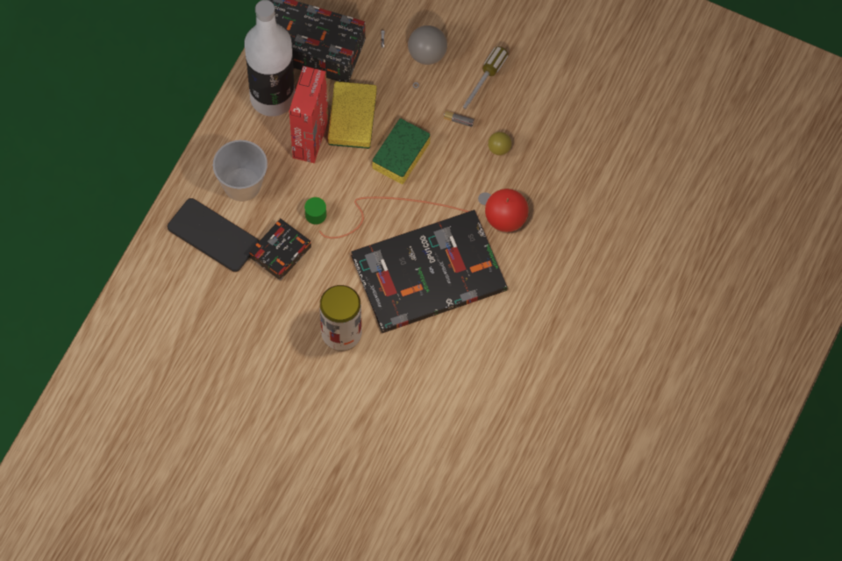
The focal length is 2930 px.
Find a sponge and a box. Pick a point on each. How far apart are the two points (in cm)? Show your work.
Sponge: pixel (401, 151), depth ≈ 485.4 cm
Box: pixel (280, 249), depth ≈ 478.7 cm
Offset in the image plane ≈ 25.6 cm
Depth offset = 485.4 - 478.7 = 6.7 cm
Total distance = √(offset in the image plane² + depth offset²) = √(25.6² + 6.7²) = 26.5 cm
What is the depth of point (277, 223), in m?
4.806
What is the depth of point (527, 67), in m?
4.957
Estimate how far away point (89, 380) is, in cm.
472.0
